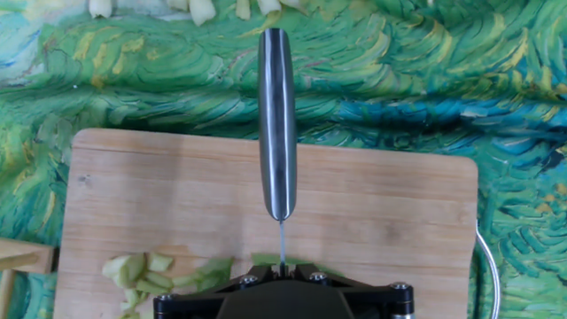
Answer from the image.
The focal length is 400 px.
Measure how much further back the spot at pixel (432,23) is relative to the spot at pixel (130,174). Roughly is fine.
6 centimetres

Measure the straight-line distance from the spot at pixel (432,23) to the spot at pixel (130,174). Roughly is fine.
31 centimetres

Could you tell me how far apart the spot at pixel (324,205) and the spot at pixel (89,118) really are? Roughly is fine.
21 centimetres

How far off is the spot at pixel (224,127) from whoever took this picture? Roughly is fine.
34 centimetres

how far away is the spot at pixel (224,127) from the spot at pixel (118,147)
Roughly is fine.
9 centimetres

What depth does the camera see the spot at pixel (324,205) at? Roughly is fine.
34 centimetres

